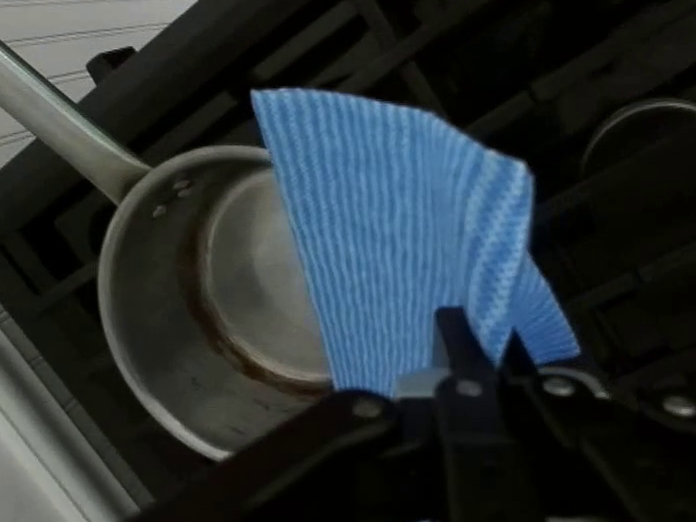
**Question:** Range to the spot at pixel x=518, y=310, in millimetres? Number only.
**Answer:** 160

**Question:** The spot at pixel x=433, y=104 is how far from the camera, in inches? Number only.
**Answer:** 14

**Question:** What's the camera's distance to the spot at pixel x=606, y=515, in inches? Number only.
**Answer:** 4

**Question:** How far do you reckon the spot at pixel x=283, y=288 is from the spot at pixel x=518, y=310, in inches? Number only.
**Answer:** 10

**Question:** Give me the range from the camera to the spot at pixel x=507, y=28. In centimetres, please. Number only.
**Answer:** 35

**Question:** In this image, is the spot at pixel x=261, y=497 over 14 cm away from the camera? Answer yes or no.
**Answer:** no

